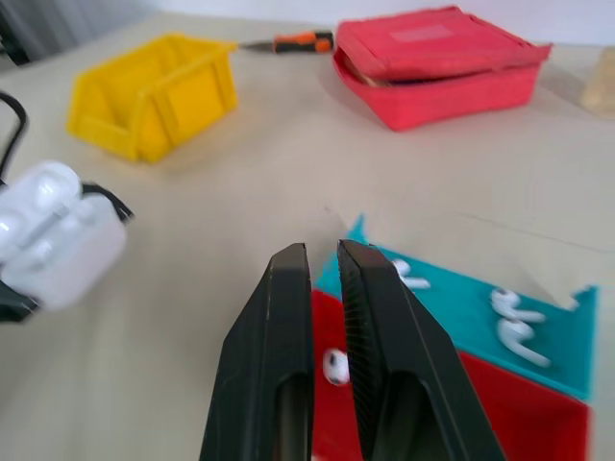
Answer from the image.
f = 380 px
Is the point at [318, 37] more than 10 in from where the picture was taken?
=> Yes.
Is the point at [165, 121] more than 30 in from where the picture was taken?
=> No.
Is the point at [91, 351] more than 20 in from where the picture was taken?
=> No.
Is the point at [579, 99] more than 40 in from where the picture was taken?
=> No.
